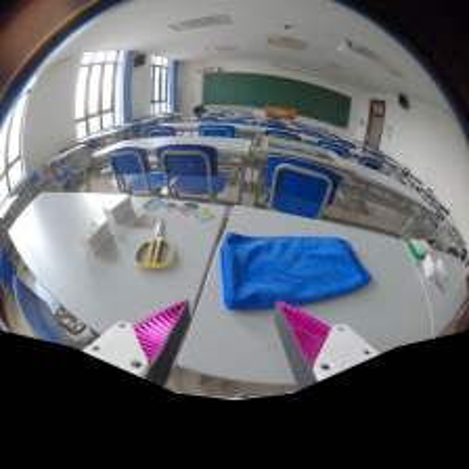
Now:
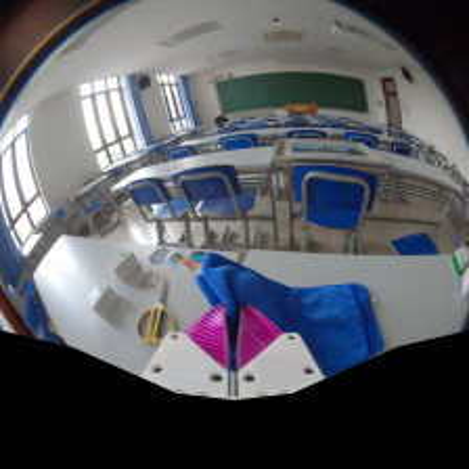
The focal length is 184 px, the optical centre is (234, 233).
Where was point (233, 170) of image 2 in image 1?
[214, 152]
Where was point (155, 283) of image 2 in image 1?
[152, 223]
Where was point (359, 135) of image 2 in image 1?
[331, 145]
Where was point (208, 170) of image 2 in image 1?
[191, 148]
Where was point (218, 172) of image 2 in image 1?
[200, 151]
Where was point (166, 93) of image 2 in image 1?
[155, 74]
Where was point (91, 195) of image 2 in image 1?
[64, 164]
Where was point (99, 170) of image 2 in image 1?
[75, 140]
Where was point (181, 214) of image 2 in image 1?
[154, 188]
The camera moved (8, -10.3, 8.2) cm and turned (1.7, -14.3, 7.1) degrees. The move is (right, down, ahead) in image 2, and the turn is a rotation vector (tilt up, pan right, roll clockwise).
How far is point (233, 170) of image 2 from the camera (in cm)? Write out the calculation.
Same point in image 1: (214, 152)
Lens distortion: too large to triangulate
Depth by eye ≈ 84.6 cm
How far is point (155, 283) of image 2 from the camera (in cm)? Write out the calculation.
Same point in image 1: (152, 223)
Lens distortion: too large to triangulate
Depth by eye ≈ 36.7 cm
